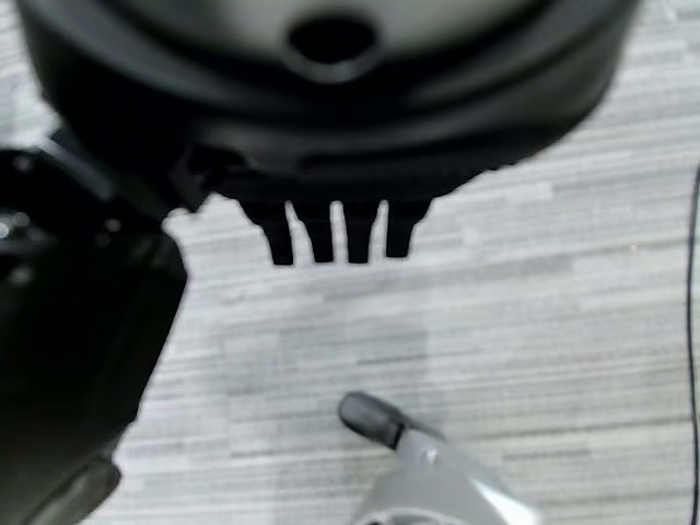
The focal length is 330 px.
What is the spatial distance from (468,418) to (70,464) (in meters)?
0.591

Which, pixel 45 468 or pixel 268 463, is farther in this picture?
pixel 268 463

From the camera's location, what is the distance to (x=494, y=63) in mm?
47

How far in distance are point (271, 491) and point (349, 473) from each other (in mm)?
148

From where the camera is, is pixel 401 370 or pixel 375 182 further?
pixel 401 370

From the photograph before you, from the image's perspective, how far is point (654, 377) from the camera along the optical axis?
0.551 metres

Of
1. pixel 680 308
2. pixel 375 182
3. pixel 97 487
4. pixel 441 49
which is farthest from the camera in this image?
pixel 680 308

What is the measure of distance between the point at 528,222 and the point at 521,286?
0.395 feet

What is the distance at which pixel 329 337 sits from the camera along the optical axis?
62.0cm

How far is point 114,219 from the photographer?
0.271 ft

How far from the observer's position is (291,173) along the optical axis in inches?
2.89

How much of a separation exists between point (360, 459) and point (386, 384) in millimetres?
137

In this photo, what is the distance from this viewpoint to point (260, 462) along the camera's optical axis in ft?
1.998

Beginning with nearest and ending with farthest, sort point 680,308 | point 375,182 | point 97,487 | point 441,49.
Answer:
point 441,49, point 375,182, point 97,487, point 680,308

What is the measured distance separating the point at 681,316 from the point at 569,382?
0.731ft

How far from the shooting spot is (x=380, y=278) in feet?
2.058

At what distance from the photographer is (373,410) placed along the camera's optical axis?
1.670ft

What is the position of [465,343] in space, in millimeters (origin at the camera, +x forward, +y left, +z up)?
(592, -208, -123)

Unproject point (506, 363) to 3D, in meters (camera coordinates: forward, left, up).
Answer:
(0.580, -0.276, -0.155)

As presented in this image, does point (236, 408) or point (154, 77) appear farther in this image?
point (236, 408)

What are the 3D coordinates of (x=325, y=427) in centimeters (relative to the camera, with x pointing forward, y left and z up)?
(59.9, 4.3, -27.5)

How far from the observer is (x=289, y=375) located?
24.43 inches

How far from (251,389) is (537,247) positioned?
59.5cm
